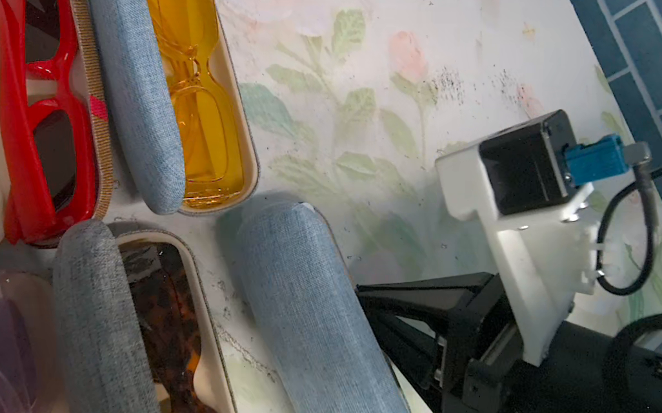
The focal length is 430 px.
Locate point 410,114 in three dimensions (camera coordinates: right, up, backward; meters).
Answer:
(0.061, 0.071, -0.382)

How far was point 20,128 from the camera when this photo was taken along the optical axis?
0.171 metres

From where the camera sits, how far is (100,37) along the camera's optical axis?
0.651 feet

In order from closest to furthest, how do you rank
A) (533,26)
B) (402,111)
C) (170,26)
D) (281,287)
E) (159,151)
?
1. (159,151)
2. (281,287)
3. (170,26)
4. (402,111)
5. (533,26)

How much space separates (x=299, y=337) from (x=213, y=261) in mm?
72

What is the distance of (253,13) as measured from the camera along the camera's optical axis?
12.51 inches

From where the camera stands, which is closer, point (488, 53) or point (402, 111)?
point (402, 111)

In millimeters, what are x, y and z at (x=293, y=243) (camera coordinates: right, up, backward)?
(-21, -18, -215)

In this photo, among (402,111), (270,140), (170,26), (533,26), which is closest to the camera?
(170,26)

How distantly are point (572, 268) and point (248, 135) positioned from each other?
171 mm

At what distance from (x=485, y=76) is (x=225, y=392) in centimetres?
38.1

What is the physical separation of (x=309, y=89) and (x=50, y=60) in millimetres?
180

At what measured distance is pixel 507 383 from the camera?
19.6cm

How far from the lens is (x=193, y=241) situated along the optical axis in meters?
0.248

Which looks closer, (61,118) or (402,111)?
(61,118)

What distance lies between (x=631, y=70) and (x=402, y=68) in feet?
1.318

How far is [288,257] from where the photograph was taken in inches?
8.50

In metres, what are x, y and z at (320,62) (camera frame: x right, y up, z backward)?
(-0.012, 0.104, -0.342)

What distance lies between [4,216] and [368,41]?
299mm

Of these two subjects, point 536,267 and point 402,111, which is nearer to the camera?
point 536,267

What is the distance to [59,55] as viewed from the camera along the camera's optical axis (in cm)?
19.7

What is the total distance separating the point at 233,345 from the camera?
244mm

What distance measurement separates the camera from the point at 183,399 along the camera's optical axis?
192 mm
